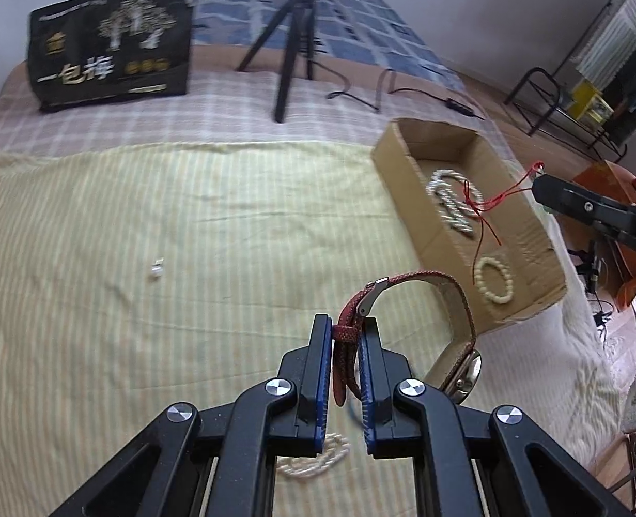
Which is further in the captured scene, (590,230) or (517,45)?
(517,45)

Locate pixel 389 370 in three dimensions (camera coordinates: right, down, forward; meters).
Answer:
(0.021, 0.034, 0.091)

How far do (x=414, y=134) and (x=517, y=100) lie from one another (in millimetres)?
2128

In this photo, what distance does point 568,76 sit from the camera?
138.8 cm

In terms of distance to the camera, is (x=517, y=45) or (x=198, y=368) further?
(x=517, y=45)

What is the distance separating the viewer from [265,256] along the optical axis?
0.917 ft

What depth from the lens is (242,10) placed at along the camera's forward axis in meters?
0.585

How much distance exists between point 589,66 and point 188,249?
2252mm

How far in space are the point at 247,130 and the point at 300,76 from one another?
175 millimetres

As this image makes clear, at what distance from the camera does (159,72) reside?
1.040 feet

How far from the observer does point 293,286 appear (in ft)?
0.900

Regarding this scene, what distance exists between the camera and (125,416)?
18.3cm

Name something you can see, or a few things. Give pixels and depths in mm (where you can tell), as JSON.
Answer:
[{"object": "metal rack", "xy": [545, 122]}, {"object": "red cord", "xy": [484, 208]}, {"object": "pearl strand", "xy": [316, 464]}, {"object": "box", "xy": [517, 224], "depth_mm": 363}, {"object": "small earring", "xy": [156, 269], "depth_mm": 244}, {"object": "wristwatch", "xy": [450, 332]}]

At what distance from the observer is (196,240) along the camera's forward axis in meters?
0.268

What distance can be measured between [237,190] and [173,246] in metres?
0.087

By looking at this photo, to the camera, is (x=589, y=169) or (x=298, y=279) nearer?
(x=298, y=279)

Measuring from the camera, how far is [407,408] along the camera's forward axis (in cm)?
7.4

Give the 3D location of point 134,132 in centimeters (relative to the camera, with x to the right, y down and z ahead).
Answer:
(-21.7, -14.2, 30.5)
